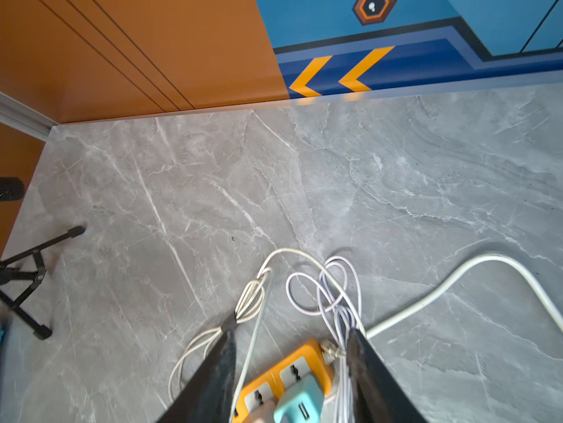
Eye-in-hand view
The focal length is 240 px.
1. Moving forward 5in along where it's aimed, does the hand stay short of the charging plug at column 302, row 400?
nope
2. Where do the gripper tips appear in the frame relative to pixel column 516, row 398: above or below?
above
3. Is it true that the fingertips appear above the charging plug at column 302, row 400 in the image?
yep
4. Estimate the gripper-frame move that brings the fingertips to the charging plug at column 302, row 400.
right 0.4in; down 6.2in; forward 2.3in
